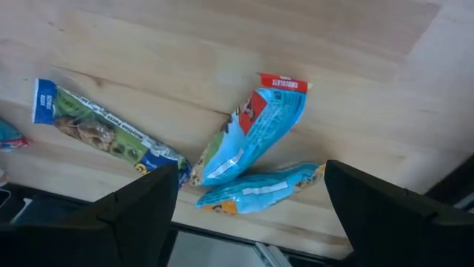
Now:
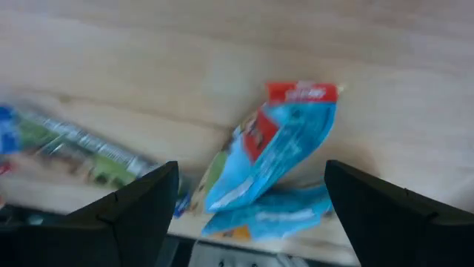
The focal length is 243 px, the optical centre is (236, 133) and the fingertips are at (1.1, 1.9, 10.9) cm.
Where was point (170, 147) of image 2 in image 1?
[177, 128]
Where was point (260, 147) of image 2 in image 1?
[251, 121]
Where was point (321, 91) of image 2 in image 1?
[297, 83]
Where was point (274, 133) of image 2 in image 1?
[262, 110]
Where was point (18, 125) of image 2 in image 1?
[58, 98]
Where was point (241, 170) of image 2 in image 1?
[235, 144]
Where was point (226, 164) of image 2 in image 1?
[223, 140]
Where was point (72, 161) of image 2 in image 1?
[95, 132]
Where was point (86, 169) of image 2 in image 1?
[108, 139]
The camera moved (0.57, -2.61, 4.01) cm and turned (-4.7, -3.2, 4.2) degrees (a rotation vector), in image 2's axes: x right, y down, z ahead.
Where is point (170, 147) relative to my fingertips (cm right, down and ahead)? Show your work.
Match in image 1: (177, 128)
Lens distortion: small
With the camera's turn undone = (177, 128) rotated by (4.7, 3.2, -4.2) degrees = (190, 112)
Disparity in y = 112 - 147 = -35 px
Pixels from centre = 112 - 133 = -21 px
Depth = (focal length × move down - pixels from centre × move ahead) / disparity = (243 × (-2.61) - (-21) × 4.01) / (-35) = (-634.23 - (-84.21)) / (-35) = -550.02 / (-35) = 15.7 cm
Right of the camera = (x - centre x) × depth / focal length = (170 - 236) × 15.7 / 243 = -4.3 cm
Down from the camera = (y - centre y) × depth / focal length = (147 - 133) × 15.7 / 243 = 0.9 cm
Offset = (right, down, depth) - fingertips = (-4.3, 0.9, 15.7) - (1.1, 1.9, 10.9) = (-5.4, -1.0, 4.8) cm
Between the fingers? no
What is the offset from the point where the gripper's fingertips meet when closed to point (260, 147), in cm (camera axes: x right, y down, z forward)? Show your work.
Match in image 1: (251, 121)
Lens distortion: small
With the camera's turn undone = (251, 121) rotated by (4.7, 3.2, -4.2) degrees = (263, 99)
Disparity in y = 99 - 147 = -48 px
Pixels from centre = 99 - 133 = -34 px
Depth = (focal length × move down - pixels from centre × move ahead) / disparity = (243 × (-2.61) - (-34) × 4.01) / (-48) = (-634.23 - (-136.34)) / (-48) = -497.89 / (-48) = 10.4 cm
Right of the camera = (x - centre x) × depth / focal length = (260 - 236) × 10.4 / 243 = 1.0 cm
Down from the camera = (y - centre y) × depth / focal length = (147 - 133) × 10.4 / 243 = 0.6 cm
Offset = (right, down, depth) - fingertips = (1.0, 0.6, 10.4) - (1.1, 1.9, 10.9) = (-0.1, -1.3, -0.5) cm
Between the fingers? maybe
